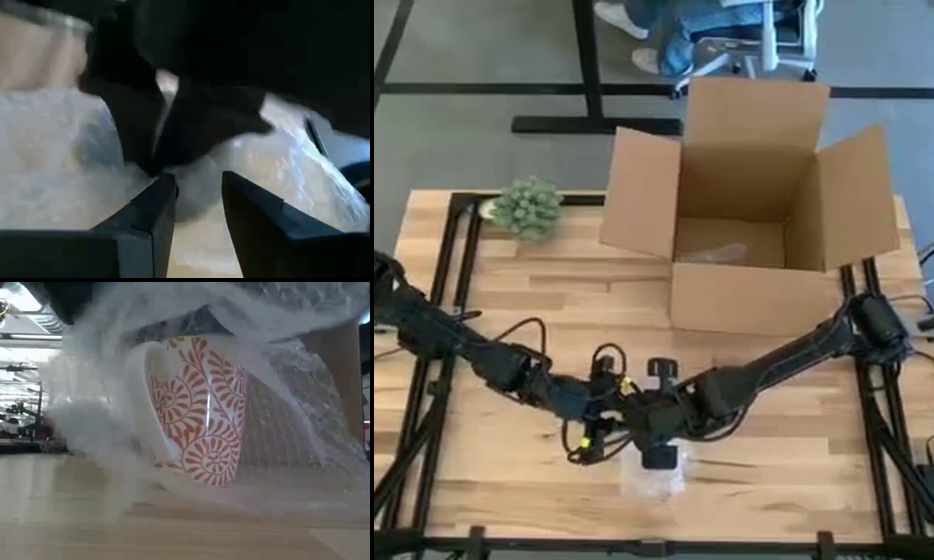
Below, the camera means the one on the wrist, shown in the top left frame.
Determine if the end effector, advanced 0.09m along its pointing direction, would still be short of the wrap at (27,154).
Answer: Yes
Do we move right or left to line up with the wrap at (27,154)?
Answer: Relative to the gripper, the wrap at (27,154) is on the left.
